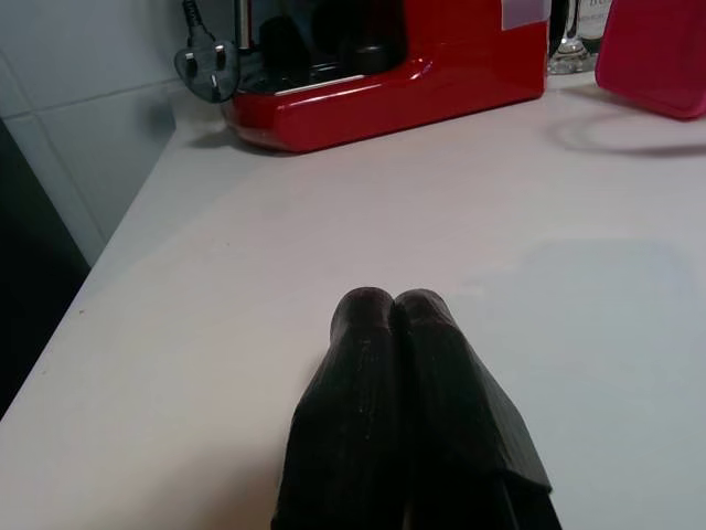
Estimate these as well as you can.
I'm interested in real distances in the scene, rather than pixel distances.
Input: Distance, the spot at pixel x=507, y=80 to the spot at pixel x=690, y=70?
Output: The estimated distance from the spot at pixel x=690, y=70 to the spot at pixel x=507, y=80 is 4.6 inches.
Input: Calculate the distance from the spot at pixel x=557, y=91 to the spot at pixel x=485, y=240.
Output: The actual distance between the spot at pixel x=557, y=91 and the spot at pixel x=485, y=240 is close to 9.3 inches.
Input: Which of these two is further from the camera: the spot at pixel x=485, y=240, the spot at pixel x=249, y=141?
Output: Comparing how far the spot at pixel x=485, y=240 and the spot at pixel x=249, y=141 are from the camera, the farther is the spot at pixel x=249, y=141.
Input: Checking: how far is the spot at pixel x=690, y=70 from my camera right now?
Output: In this image, the depth of the spot at pixel x=690, y=70 is roughly 9.4 inches.
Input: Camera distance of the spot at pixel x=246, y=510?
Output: The spot at pixel x=246, y=510 appears at a camera distance of 4.0 inches.
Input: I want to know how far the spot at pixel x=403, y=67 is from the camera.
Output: The camera sees the spot at pixel x=403, y=67 at a depth of 12.3 inches.
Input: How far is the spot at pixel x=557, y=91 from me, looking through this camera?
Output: The spot at pixel x=557, y=91 lies at roughly 13.7 inches from the camera.
